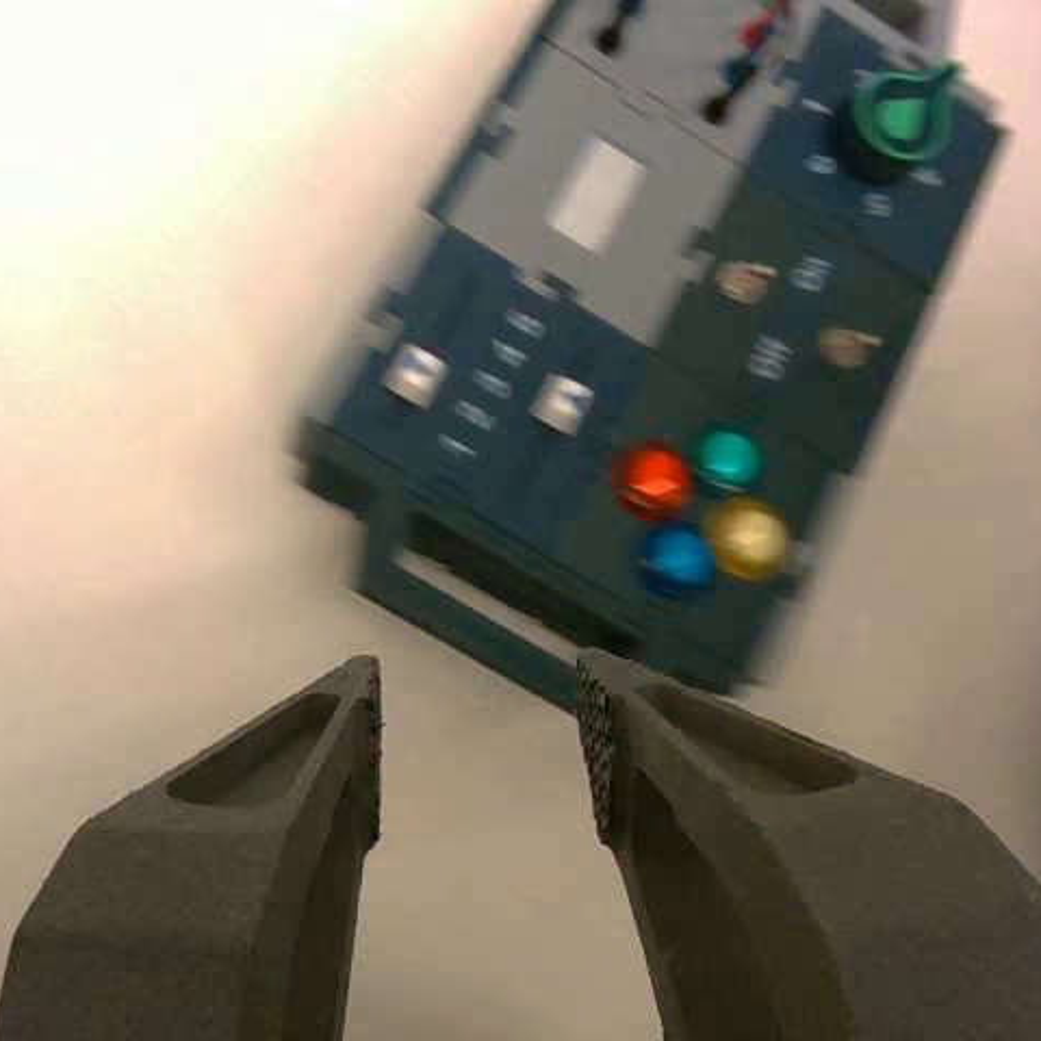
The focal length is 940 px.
The blue button @ (673, 558) is roughly 29 mm across.
